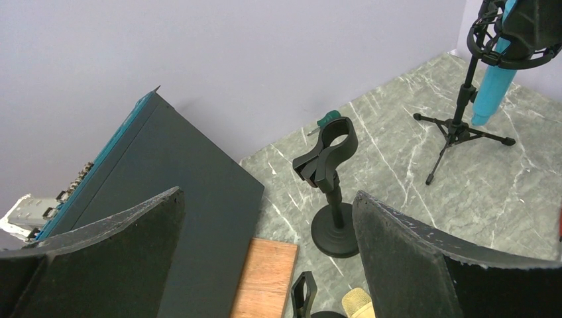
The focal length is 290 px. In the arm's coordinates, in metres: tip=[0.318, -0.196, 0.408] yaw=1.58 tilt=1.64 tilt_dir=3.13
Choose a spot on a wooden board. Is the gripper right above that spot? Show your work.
Wooden board: at (260, 301)
Going straight down, the gripper lands at: (311, 293)
Offset right in the image ≈ -0.114 m
Offset up in the image ≈ 0.069 m, after correcting for the viewing angle (in raw pixels, the point is below the landing spot)
Image right, in the arm's axes = (cos(yaw), sin(yaw)) = (cos(1.58), sin(1.58)) = (-0.009, 1.000)
Image up, in the arm's axes = (-sin(yaw), cos(yaw)) = (-1.000, -0.009)
Move = offset right * image right + offset up * image up = -0.114 * (-0.009, 1.000) + 0.069 * (-1.000, -0.009) = (-0.068, -0.115) m
Target = tip + move = (0.318, -0.196) + (-0.068, -0.115) = (0.250, -0.311) m
Distance to move = sqrt((-0.068)^2 + (-0.115)^2) = 0.134 m
Lined up (within 0.02 m)? 0.134 >= 0.02, so no
